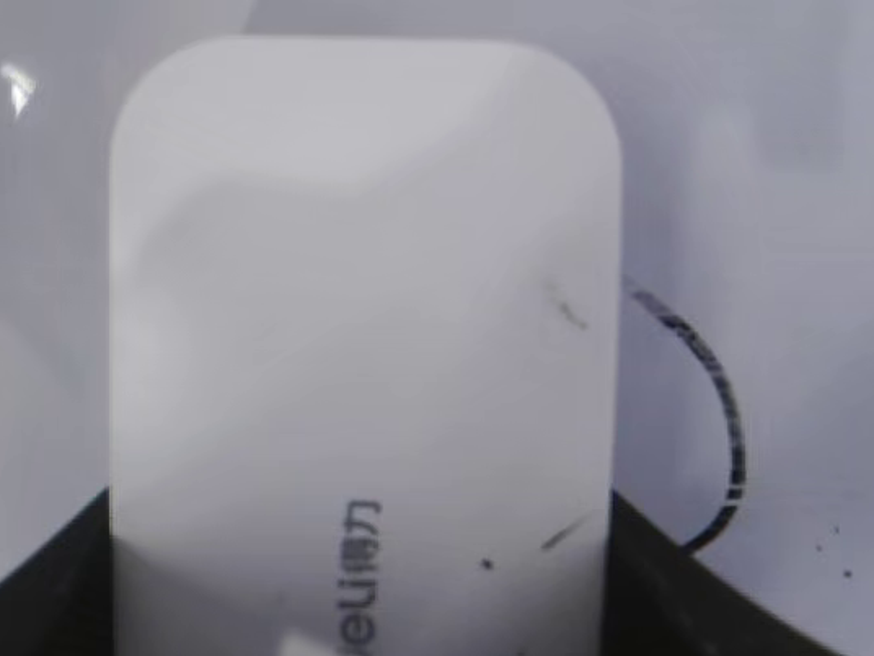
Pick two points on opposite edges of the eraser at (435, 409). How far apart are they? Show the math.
True size ≈ 6.1 cm
Endpoints: (110, 409), (613, 409)
Size in the image = 613 − 110 = 503 px
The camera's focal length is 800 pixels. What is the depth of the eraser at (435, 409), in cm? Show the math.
Depth = focal length × true size / size in the image = 800 × 6.1 / 503 = 9.7 cm
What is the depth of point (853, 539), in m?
0.143
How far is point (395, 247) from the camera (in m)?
0.095
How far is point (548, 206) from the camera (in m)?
0.095
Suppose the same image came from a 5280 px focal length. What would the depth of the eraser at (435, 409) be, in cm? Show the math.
Depth = focal length × true size / size in the image = 5280 × 6.1 / 503 = 64.0 cm
